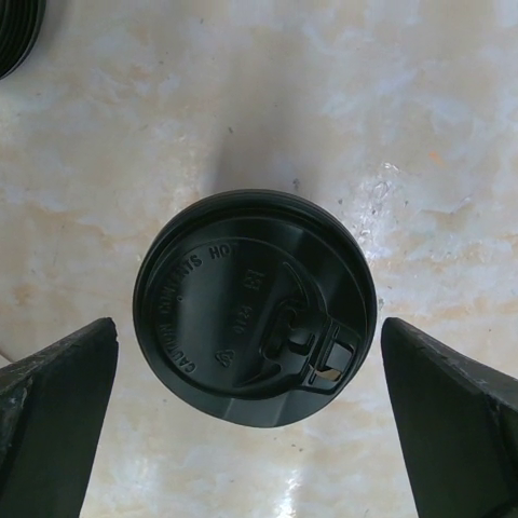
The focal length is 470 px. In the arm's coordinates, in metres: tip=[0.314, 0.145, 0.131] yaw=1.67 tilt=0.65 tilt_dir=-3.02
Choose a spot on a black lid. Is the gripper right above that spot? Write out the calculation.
Black lid: pixel (256, 290)
Spot straight below the gripper: (250, 311)
Error right in the picture ≈ 0.002 m
Error up in the picture ≈ 0.008 m
Picture right, in the arm's axes = (cos(yaw), sin(yaw)) = (cos(1.67), sin(1.67)) = (-0.099, 0.995)
Picture up, in the arm's axes = (-sin(yaw), cos(yaw)) = (-0.995, -0.099)
Move = error right × picture right + error up × picture up = 0.002 × (-0.099, 0.995) + 0.008 × (-0.995, -0.099) = (-0.008, 0.001) m
Goal = tip + move = (0.314, 0.145) + (-0.008, 0.001) = (0.306, 0.146) m
Length of the move = √((-0.008)² + 0.001²) = 0.008 m
Lined up (within 0.02 m)? 0.008 < 0.02, so yes
